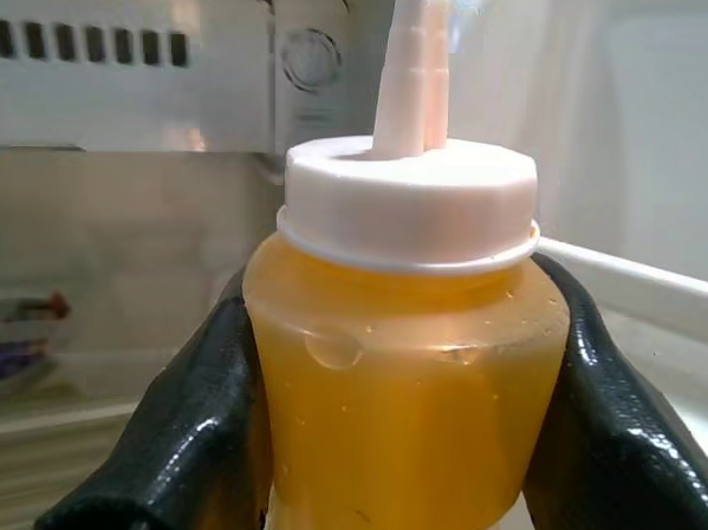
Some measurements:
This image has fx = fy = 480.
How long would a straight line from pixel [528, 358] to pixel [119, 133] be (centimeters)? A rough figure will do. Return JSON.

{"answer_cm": 30}

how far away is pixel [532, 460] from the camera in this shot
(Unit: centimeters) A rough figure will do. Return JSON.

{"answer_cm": 7}

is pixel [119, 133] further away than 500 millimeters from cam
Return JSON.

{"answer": false}

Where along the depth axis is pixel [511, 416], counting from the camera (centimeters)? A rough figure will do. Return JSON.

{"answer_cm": 6}

